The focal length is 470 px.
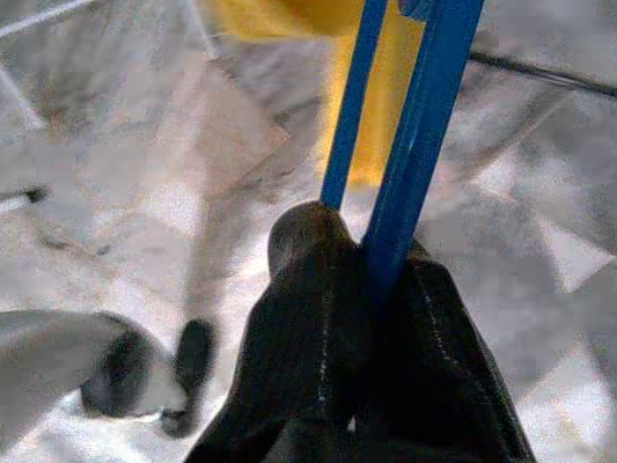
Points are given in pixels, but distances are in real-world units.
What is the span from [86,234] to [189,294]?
0.766ft

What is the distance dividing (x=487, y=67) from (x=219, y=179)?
526 millimetres

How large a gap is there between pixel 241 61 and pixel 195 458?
3.013 feet

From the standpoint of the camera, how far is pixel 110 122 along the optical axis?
916 mm

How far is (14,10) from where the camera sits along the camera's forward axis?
104.2cm

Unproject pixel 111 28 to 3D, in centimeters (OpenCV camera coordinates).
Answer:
(-41.1, -42.5, 97.9)

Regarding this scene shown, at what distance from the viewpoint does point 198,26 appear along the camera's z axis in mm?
947

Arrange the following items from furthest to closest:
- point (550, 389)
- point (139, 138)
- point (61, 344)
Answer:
1. point (139, 138)
2. point (550, 389)
3. point (61, 344)

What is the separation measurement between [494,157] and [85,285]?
74.5 centimetres

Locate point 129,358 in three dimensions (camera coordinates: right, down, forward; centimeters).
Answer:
(-17.1, 12.1, 44.7)

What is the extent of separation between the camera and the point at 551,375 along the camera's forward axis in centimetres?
70.0

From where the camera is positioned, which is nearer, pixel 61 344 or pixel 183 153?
pixel 61 344

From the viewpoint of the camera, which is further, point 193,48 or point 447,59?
point 193,48

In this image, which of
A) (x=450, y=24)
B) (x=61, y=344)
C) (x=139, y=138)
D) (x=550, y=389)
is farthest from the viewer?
(x=139, y=138)

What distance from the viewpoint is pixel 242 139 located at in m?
0.862

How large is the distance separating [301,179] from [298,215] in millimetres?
735

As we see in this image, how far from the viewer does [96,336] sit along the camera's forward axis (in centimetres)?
40.1

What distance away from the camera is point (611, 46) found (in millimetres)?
831

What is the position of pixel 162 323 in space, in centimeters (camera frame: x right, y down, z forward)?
(-24.8, 15.7, 79.8)

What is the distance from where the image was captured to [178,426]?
2.463 feet

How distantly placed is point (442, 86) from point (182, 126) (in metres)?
0.881

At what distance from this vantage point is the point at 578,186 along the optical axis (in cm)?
75.8
